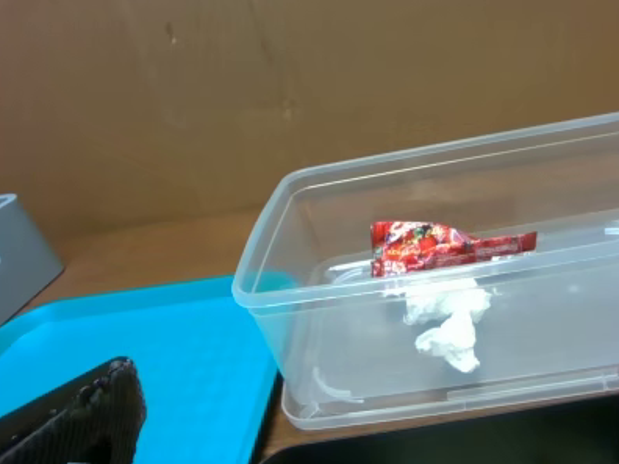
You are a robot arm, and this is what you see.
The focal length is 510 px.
<question>Where's the black tray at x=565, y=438 relative to the claw, left or right?</question>
<answer>Right</answer>
<question>How much up-down offset separates the black tray from the TCP's approach line in the tool frame?</question>
<answer>Down 5.6 inches</answer>
<question>If the hand keeps moving straight where it points, how far until the fingertips are level with the black tray?</question>
<answer>4.3 inches</answer>
<question>How far to go forward till I'm level with the red wrapper?</question>
<answer>11.4 inches</answer>
